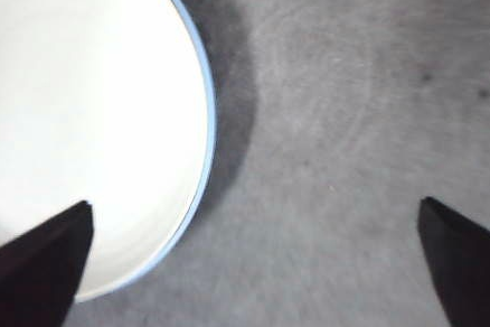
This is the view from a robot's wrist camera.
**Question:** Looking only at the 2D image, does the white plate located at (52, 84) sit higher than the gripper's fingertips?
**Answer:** Yes.

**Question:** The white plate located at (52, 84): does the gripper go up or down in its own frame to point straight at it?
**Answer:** Down.

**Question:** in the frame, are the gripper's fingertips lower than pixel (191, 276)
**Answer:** No.

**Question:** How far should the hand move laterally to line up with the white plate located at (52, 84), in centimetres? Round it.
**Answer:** Left by 12 cm.

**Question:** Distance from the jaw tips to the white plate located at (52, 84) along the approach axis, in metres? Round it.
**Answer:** 0.18 m.

